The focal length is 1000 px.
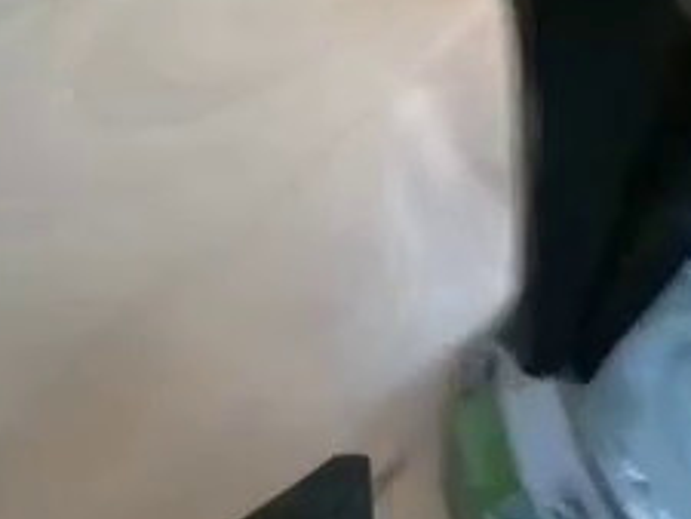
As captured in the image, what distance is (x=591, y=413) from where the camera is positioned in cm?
13.3

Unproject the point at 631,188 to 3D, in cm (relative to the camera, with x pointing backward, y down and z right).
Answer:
(-12.0, -0.9, 3.5)

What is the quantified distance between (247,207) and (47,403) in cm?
5.0

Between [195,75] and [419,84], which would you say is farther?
[419,84]

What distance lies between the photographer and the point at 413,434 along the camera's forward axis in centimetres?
15.7

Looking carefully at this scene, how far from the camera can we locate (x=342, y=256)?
171mm

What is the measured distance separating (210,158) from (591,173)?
7.1cm

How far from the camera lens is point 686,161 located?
0.115 metres

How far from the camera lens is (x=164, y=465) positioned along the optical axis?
0.131 m

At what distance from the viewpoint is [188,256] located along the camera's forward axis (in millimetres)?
153

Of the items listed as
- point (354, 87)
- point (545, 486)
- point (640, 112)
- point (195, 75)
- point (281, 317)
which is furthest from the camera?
point (354, 87)

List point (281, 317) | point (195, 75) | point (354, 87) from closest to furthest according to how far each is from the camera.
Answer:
1. point (281, 317)
2. point (195, 75)
3. point (354, 87)

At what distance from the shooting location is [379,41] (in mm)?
213

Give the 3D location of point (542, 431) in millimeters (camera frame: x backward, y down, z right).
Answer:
(-135, 24, 27)

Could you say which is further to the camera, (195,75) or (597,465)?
(195,75)

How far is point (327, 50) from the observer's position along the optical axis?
0.657ft

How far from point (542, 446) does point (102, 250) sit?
67 mm

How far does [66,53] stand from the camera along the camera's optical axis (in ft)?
0.533

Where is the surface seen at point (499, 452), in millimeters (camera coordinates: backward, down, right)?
(-141, 28, 22)

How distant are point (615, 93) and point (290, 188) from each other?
0.073 m

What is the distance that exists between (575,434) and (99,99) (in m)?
0.088

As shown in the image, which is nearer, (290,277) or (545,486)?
(545,486)
